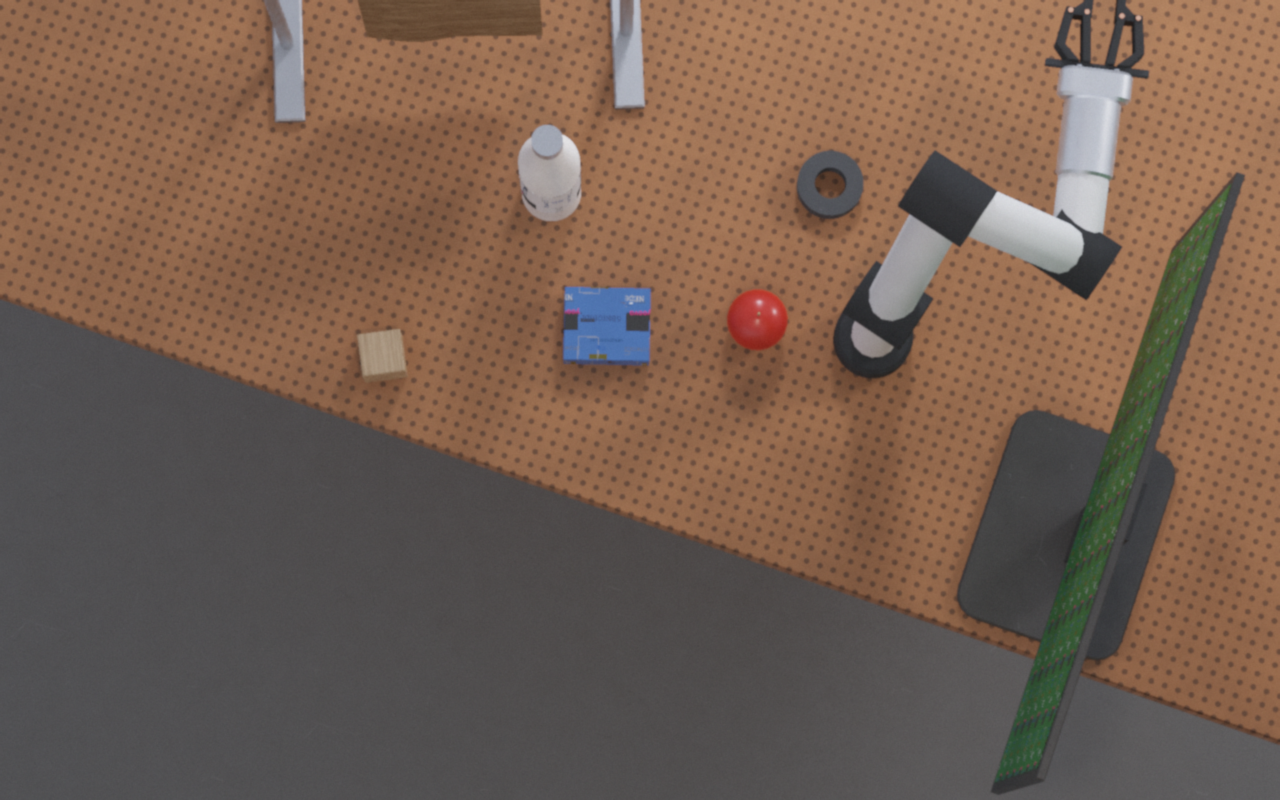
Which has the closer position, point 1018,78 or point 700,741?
point 1018,78

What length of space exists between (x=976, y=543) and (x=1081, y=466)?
131 mm

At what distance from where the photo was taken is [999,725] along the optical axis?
407.6cm

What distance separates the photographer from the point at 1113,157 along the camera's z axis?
304.8 centimetres

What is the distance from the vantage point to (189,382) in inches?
162.64

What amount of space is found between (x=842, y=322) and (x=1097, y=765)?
96.1 cm

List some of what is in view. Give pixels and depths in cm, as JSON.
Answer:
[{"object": "box", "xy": [606, 326], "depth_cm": 334.7}, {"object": "bottle", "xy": [550, 174], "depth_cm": 322.6}]

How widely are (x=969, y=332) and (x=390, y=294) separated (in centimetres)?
58.3

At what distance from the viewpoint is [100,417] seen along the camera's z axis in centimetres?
412.4

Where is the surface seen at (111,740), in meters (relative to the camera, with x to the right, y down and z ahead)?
(-0.639, 0.411, 4.065)

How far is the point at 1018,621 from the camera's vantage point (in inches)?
130.85

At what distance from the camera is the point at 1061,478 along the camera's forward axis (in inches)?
131.71

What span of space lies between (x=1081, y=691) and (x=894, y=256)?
119.5 centimetres

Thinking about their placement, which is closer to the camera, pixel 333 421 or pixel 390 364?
pixel 390 364

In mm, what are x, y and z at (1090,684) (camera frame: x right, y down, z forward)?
(547, 345, 4085)

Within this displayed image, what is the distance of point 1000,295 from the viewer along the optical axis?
3383mm

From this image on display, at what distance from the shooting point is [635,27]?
340.9cm
